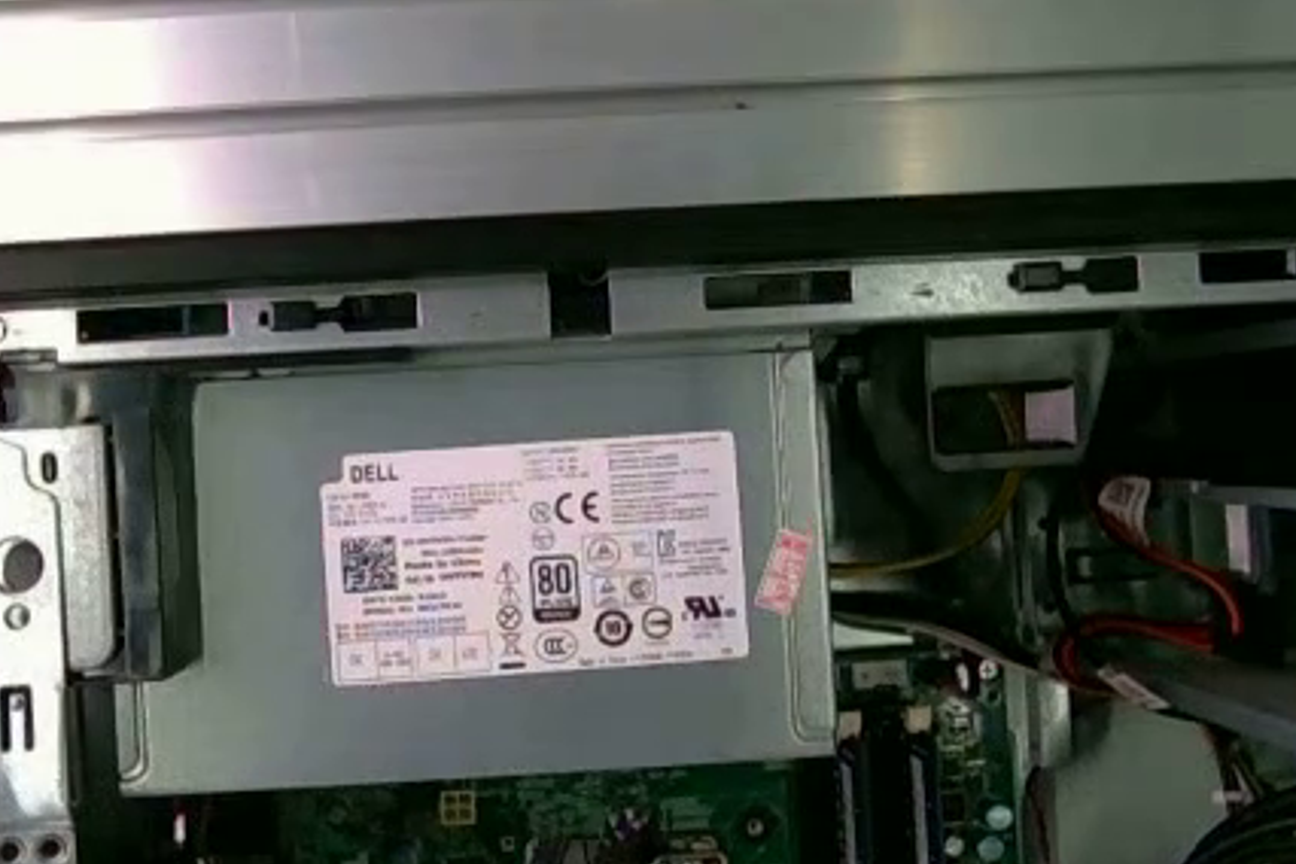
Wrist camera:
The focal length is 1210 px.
estimated width of the metal power supply box = 7.5 centimeters
the metal power supply box longest visible dimension = 11.5 centimeters
